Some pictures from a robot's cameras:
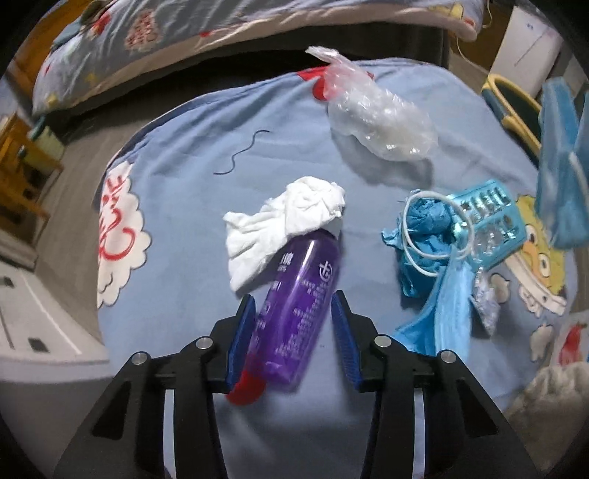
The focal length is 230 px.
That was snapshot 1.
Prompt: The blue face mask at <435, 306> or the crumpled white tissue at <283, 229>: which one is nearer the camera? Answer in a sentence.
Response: That would be the blue face mask.

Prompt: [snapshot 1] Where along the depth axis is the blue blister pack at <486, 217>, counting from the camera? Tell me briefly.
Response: Roughly 138 millimeters.

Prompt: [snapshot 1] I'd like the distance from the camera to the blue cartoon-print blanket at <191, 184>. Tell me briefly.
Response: Maybe 171 millimeters.

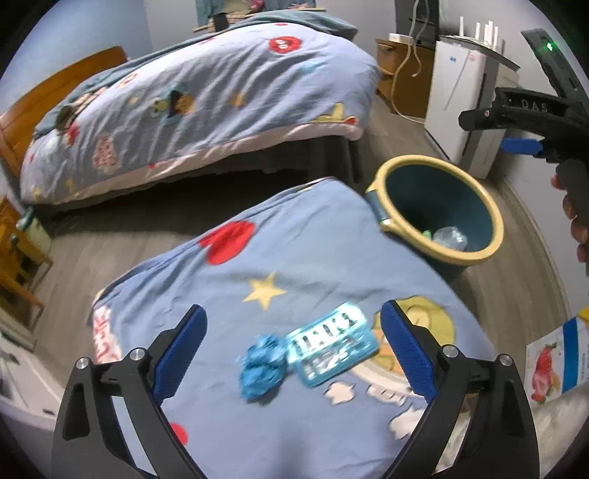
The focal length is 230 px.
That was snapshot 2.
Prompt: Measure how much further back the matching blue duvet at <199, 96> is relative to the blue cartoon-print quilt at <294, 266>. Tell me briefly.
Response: By about 123 millimeters.

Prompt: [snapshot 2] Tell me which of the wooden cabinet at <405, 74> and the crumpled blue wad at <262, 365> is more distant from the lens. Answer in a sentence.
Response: It's the wooden cabinet.

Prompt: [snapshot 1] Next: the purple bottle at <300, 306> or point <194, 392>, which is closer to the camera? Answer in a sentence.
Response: That would be point <194, 392>.

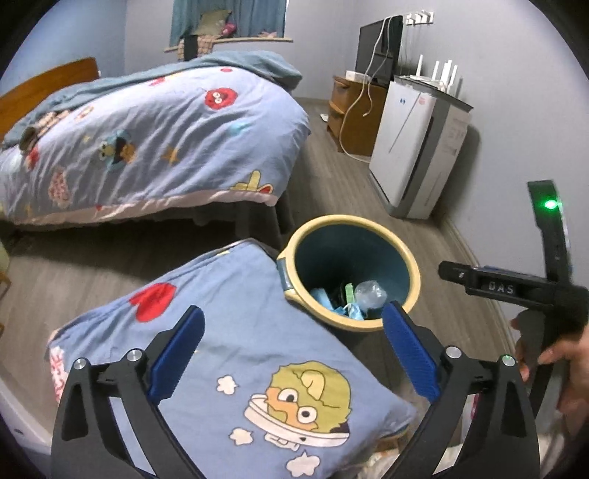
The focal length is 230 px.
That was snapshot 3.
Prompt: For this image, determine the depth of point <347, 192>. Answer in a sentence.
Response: The depth is 1057 millimeters.

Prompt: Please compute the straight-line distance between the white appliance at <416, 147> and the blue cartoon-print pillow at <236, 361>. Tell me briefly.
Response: Somewhere around 882 millimeters.

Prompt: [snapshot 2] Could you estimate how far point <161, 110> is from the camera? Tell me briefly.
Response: Depth: 449 millimeters.

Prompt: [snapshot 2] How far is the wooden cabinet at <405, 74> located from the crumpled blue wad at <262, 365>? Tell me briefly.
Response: Around 1493 millimeters.

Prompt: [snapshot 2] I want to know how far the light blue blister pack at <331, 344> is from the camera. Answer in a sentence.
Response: It's roughly 232 millimeters from the lens.

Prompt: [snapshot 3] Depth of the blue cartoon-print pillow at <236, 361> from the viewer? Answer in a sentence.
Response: The blue cartoon-print pillow at <236, 361> sits about 287 millimeters away.

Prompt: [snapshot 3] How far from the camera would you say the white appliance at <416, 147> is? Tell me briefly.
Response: Somewhere near 723 millimeters.

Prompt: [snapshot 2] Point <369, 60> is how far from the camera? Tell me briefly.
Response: Around 336 millimeters.

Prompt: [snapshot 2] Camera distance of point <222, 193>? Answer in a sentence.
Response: Its depth is about 771 millimeters.

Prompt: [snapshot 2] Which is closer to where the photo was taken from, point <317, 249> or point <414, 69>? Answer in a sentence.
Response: The closer one is point <317, 249>.

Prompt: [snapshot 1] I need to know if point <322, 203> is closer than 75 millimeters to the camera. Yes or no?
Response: no

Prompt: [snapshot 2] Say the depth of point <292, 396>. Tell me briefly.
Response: Close to 207 millimeters.

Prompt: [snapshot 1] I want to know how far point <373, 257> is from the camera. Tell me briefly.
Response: Roughly 146 millimeters.

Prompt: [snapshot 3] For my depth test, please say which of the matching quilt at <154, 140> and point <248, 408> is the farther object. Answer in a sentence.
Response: The matching quilt at <154, 140> is further.

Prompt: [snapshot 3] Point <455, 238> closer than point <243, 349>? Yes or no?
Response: no

